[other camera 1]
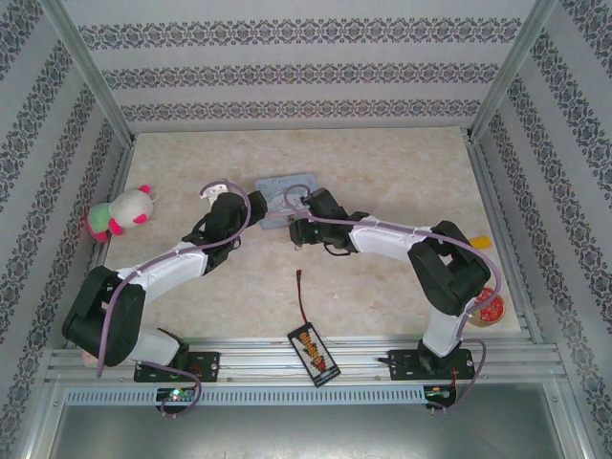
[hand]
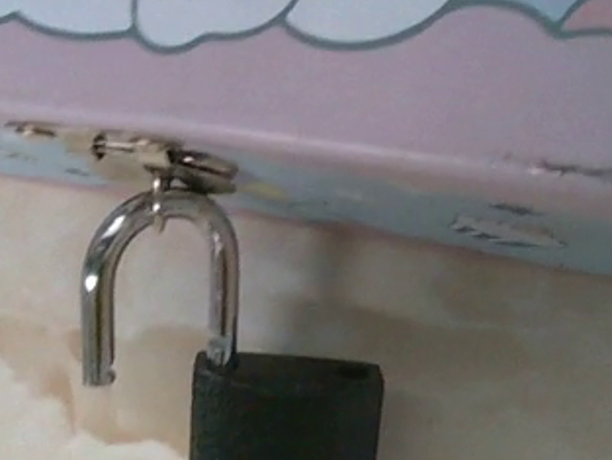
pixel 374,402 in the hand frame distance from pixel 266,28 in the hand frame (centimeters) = 6.0
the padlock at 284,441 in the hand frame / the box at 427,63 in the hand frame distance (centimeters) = 6.0
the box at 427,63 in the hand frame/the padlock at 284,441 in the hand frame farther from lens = padlock
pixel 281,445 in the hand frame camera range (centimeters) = 11.0
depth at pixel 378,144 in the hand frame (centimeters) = 7.6
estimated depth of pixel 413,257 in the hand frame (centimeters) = 14.5
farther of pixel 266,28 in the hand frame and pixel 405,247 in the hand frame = pixel 405,247 in the hand frame
